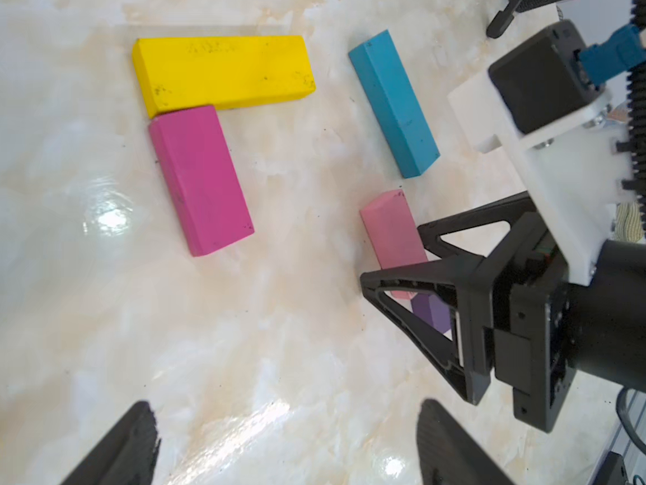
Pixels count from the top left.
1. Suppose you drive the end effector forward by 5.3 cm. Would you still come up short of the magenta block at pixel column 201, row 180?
Yes
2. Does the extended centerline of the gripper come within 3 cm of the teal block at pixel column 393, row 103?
No
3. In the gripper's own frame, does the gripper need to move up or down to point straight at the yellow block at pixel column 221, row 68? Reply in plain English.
To aim directly at the yellow block at pixel column 221, row 68, the end effector must shift, in its own frame, up.
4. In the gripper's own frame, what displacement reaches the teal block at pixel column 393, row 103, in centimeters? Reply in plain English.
Using the gripper's own axes, the move from the fingertips to the teal block at pixel column 393, row 103 is 6.8 cm right, 3.6 cm up and 18.3 cm forward.
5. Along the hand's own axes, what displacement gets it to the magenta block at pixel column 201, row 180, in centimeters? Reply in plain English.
Move the gripper 3.8 cm left, 2.4 cm up and 9.2 cm forward.
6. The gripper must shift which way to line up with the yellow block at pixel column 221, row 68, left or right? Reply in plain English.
left
